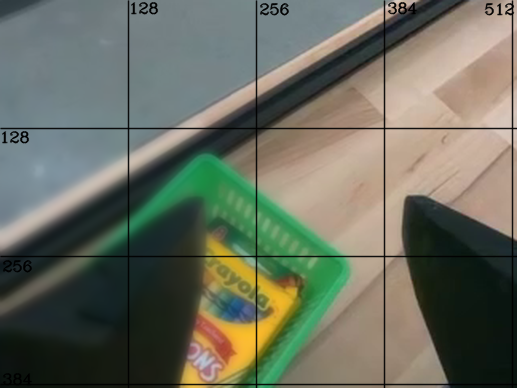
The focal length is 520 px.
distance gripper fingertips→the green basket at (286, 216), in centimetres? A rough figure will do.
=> The Euclidean distance from the gripper fingertips to the green basket at (286, 216) is 19 centimetres.
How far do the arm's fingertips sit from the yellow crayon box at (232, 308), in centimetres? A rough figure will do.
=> From the end effector fingertips to the yellow crayon box at (232, 308) it is 20 centimetres.
